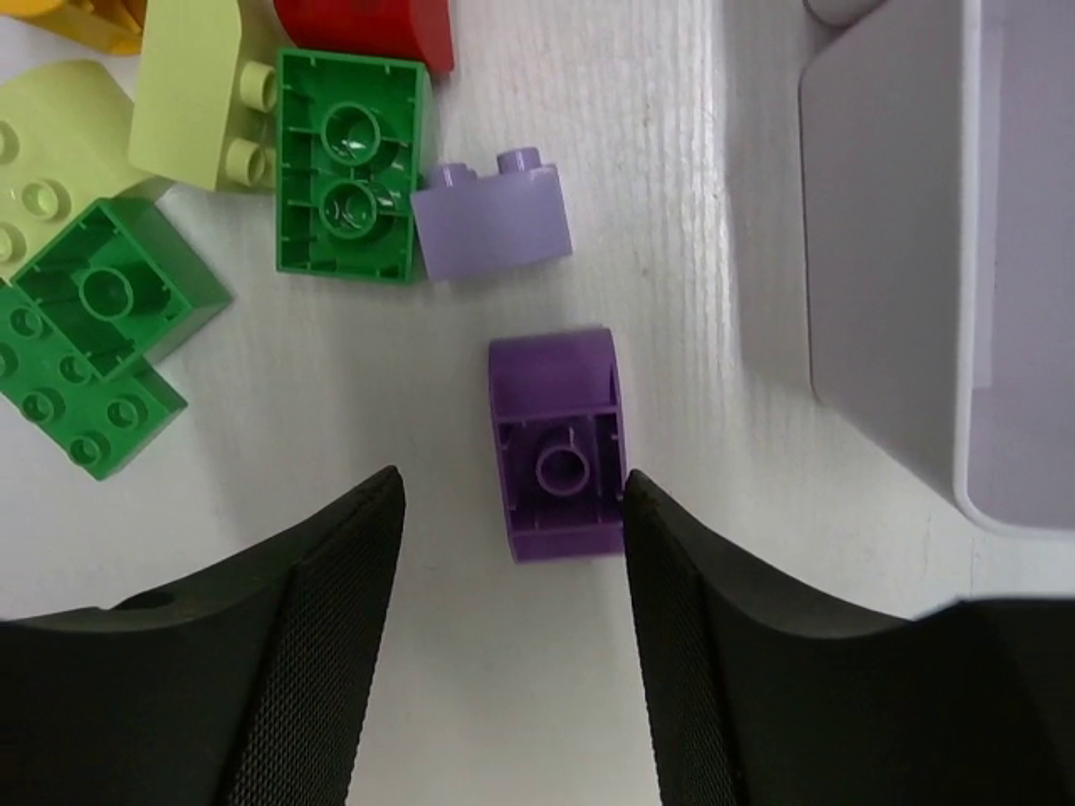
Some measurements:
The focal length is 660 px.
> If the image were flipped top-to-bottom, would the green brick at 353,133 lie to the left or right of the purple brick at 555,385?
left
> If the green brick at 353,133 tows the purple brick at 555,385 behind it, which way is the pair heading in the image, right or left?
left
